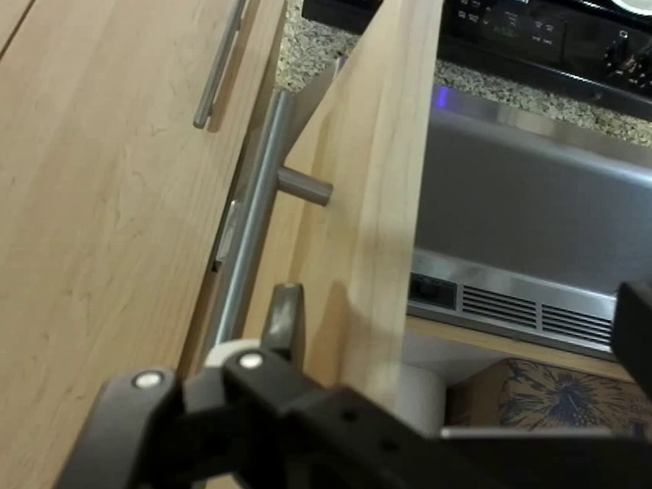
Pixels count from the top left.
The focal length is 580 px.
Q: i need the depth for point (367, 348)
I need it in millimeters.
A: Approximately 144 mm.
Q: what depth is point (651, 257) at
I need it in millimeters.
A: That's 575 mm.
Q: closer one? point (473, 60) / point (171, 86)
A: It looks like point (171, 86) is nearer.
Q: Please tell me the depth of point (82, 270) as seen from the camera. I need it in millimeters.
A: I'd estimate 517 mm.
